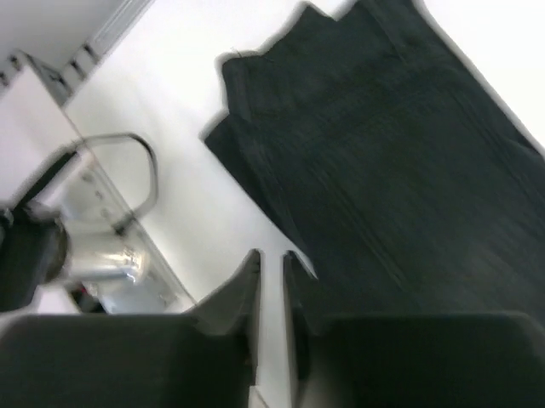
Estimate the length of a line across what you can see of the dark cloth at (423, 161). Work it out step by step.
Real span ≈ 19.7 cm
Opposite edges: (304, 252), (497, 106)
Span in pixels = √((497 − 304)² + (252 − 106)²) = 242 px
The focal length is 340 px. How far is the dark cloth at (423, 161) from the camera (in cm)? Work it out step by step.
Distance = focal length × real span ÷ span in pixels = 340 × 19.7 ÷ 242 = 27.7 cm
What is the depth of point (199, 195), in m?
0.344
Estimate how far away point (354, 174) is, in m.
0.294
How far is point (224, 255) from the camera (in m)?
0.327
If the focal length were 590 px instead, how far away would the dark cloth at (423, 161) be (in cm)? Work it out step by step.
Distance = focal length × real span ÷ span in pixels = 590 × 19.7 ÷ 242 = 48.0 cm
